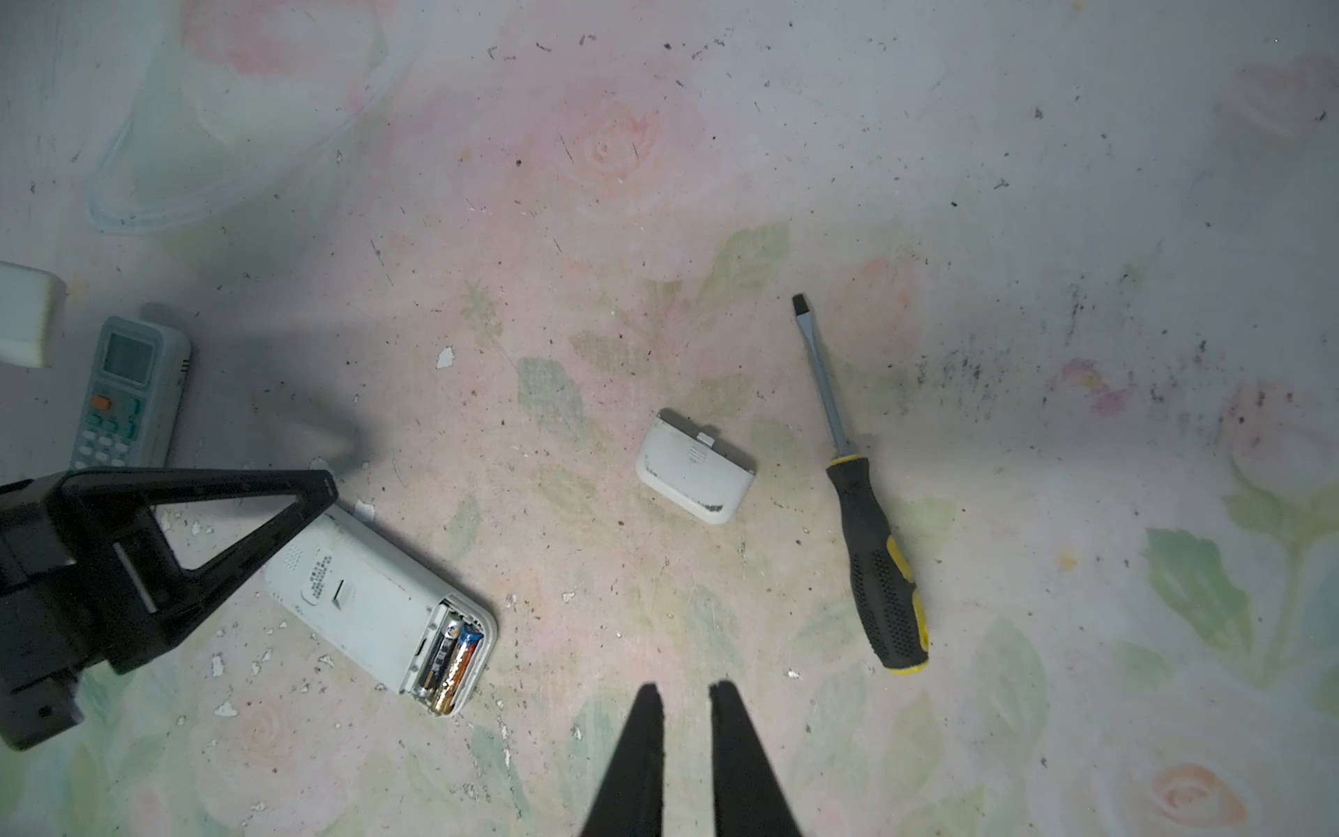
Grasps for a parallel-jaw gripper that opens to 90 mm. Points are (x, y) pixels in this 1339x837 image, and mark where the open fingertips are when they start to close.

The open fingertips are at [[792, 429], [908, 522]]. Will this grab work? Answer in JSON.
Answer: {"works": false, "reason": "slips"}

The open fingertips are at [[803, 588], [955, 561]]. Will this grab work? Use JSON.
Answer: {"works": true}

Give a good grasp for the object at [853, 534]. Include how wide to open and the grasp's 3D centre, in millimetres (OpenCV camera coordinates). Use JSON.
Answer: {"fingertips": [[817, 566], [923, 539]], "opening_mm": 46, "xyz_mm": [83, 47, 208]}

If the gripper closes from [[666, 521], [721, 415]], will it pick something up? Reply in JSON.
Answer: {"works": true}

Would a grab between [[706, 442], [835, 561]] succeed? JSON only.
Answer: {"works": false, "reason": "finger_hits_object"}

